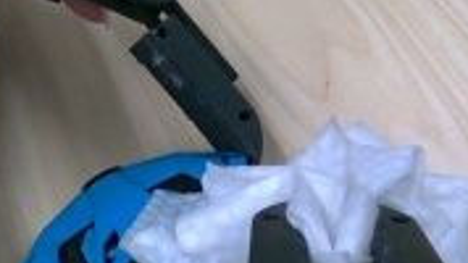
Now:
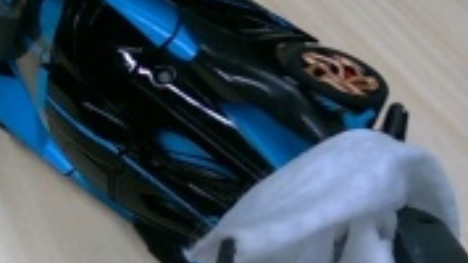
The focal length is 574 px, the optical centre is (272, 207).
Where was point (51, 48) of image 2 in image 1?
moved
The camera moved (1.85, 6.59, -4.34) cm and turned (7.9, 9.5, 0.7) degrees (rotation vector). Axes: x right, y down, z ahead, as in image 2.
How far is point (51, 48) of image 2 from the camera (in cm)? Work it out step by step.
In image 1: it moved, so can't triangulate
Depth ≈ 15.3 cm
